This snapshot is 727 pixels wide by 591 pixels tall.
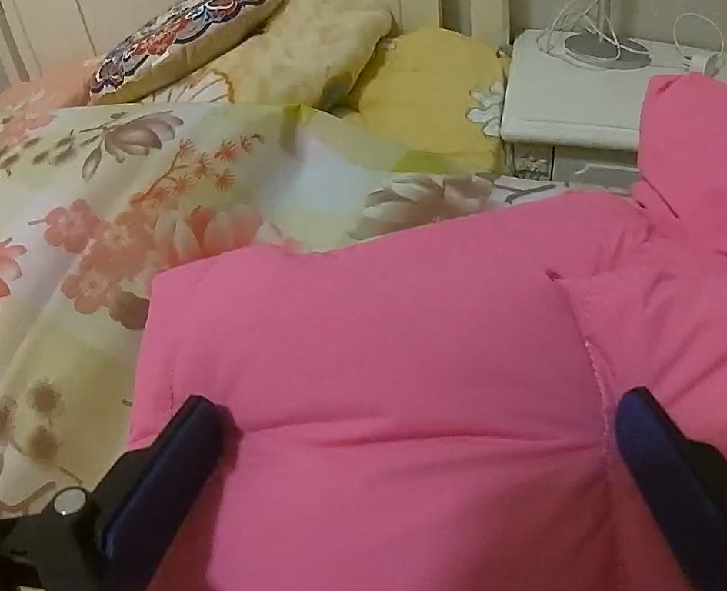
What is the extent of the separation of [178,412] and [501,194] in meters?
0.180

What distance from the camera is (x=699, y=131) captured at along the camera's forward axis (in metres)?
0.150

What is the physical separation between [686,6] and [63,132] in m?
0.962

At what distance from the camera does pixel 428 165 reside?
25.5cm

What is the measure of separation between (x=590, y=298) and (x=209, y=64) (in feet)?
2.169

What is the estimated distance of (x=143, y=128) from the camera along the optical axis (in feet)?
0.778

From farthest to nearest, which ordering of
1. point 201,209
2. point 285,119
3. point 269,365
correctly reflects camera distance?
1. point 285,119
2. point 201,209
3. point 269,365

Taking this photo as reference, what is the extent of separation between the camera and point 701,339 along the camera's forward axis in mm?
102

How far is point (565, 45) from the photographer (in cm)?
65.7

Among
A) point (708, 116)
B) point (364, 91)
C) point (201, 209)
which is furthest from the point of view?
point (364, 91)

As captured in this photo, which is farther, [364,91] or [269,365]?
[364,91]

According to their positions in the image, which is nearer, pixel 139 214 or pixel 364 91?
pixel 139 214

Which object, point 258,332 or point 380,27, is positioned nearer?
point 258,332

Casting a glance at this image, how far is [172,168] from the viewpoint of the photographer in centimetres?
22.7

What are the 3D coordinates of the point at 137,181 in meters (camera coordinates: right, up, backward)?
(-0.117, 0.056, -0.220)

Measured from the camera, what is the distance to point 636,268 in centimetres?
12.8

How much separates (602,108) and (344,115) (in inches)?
14.18

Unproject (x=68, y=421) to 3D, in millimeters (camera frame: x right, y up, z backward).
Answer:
(-119, -51, -160)

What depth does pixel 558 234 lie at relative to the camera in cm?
14.8

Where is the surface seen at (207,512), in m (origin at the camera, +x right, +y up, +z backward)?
(-0.037, -0.050, -0.097)

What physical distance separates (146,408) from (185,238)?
0.110 m

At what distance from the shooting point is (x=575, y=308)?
4.86 inches

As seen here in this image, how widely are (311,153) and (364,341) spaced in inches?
6.91
